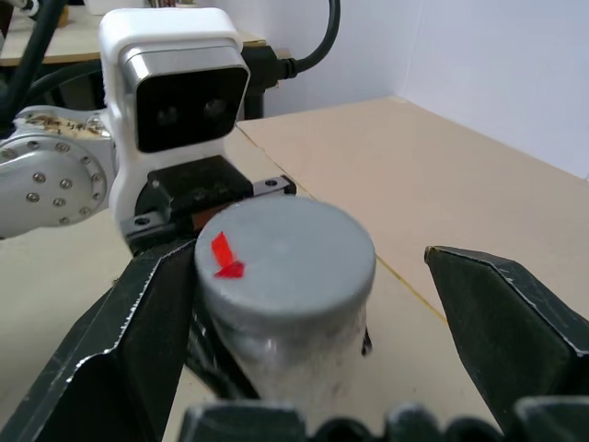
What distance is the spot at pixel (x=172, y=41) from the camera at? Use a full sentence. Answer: The spot at pixel (x=172, y=41) is at a depth of 11.7 cm.
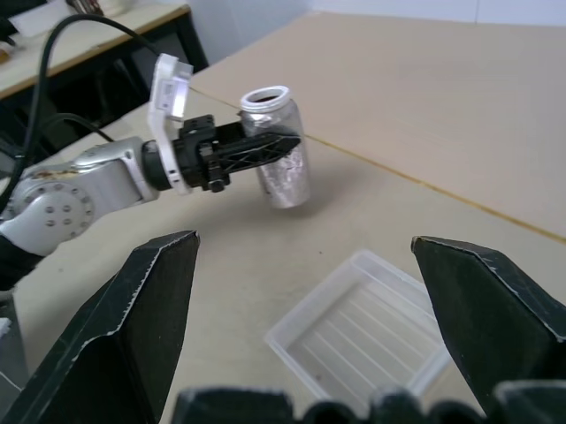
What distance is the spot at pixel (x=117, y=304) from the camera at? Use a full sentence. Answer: The spot at pixel (x=117, y=304) is at a depth of 6.1 cm.
